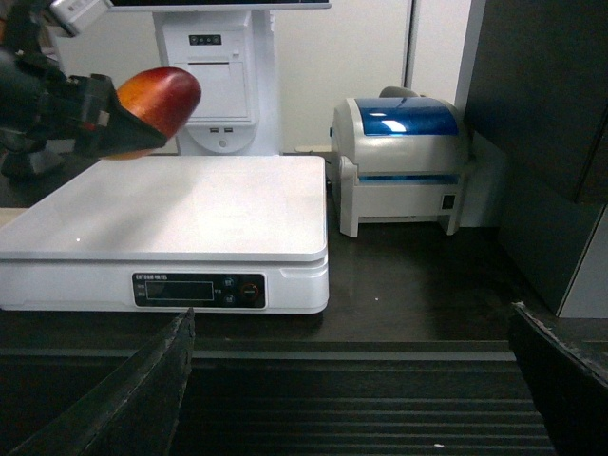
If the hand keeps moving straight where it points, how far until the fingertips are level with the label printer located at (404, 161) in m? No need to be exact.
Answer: 0.41
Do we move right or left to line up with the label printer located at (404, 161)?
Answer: right
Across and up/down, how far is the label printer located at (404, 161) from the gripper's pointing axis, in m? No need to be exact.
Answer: right 0.11, then down 0.10
